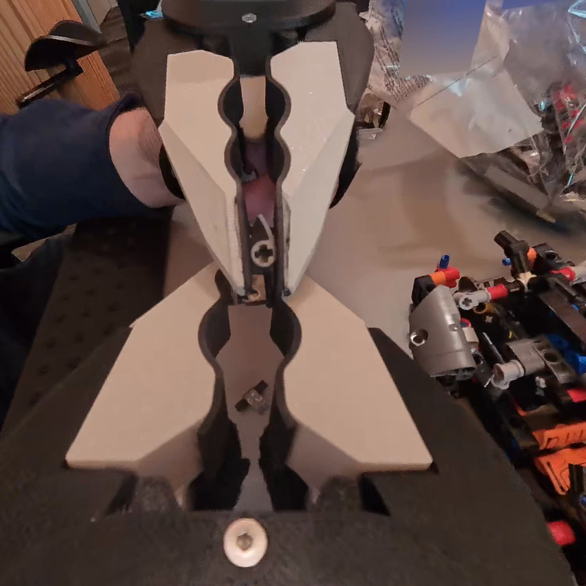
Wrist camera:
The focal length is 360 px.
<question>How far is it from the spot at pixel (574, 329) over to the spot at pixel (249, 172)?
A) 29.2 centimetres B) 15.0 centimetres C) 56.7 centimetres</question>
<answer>B</answer>
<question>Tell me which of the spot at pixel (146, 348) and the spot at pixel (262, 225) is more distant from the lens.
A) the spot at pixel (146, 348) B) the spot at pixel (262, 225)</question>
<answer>B</answer>
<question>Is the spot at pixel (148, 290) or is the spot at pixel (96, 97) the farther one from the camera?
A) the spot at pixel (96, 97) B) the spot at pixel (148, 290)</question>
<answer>A</answer>
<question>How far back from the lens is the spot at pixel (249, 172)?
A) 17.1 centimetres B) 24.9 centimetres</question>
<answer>A</answer>
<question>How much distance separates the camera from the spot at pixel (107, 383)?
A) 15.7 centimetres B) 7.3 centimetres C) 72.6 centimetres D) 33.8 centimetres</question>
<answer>B</answer>
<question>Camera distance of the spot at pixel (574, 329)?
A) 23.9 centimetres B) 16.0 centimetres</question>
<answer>B</answer>
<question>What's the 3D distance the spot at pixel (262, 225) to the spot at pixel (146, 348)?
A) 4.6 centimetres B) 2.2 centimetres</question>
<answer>A</answer>
